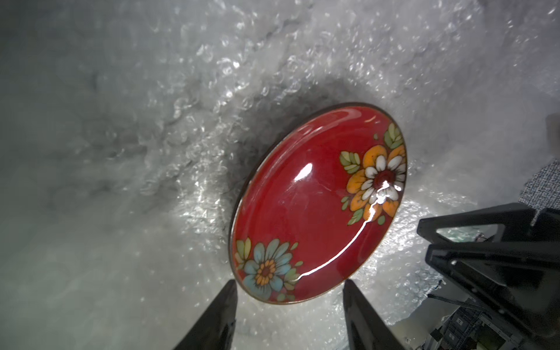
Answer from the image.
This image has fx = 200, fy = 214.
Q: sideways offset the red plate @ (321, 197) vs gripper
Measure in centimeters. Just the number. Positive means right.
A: +2.7
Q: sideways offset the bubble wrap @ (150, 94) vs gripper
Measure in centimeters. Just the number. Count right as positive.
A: -6.1
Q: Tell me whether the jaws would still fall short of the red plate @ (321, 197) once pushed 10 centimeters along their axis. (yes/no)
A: No
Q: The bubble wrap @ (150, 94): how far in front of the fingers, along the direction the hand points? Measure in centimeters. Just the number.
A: 3.3
